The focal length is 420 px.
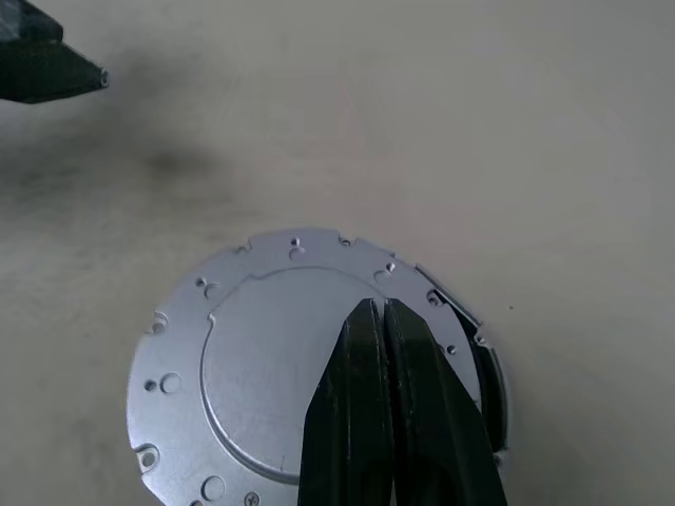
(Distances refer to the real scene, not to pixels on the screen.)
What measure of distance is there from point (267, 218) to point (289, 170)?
0.028 meters

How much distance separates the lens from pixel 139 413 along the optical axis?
0.091 metres

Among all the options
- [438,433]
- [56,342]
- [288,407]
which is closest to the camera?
[438,433]

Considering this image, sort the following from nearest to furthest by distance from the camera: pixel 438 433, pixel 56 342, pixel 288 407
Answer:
pixel 438 433
pixel 288 407
pixel 56 342

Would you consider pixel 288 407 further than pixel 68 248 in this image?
No

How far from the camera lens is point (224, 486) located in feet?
0.282

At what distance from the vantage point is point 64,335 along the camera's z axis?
14.0 cm

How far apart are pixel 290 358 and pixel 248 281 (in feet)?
0.082

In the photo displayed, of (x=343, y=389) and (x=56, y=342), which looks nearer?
(x=343, y=389)

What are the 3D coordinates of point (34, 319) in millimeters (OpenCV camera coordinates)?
(-104, 23, 144)

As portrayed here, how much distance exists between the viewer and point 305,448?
0.212 ft

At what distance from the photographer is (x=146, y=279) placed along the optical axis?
0.153m

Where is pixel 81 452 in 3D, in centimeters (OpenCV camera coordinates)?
(-7.2, 5.8, 11.9)

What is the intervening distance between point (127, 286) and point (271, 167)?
0.078 m

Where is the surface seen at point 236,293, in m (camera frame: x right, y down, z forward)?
(-0.025, 0.011, 0.108)

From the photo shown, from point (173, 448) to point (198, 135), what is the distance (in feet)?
0.484

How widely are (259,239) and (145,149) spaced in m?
0.101

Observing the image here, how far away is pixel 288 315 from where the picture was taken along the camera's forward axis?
0.104m

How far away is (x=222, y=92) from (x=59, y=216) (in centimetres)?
9.8

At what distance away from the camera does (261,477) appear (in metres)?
0.086

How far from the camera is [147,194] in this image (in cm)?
17.6

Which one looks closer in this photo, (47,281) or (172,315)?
(172,315)

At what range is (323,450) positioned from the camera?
0.061 metres
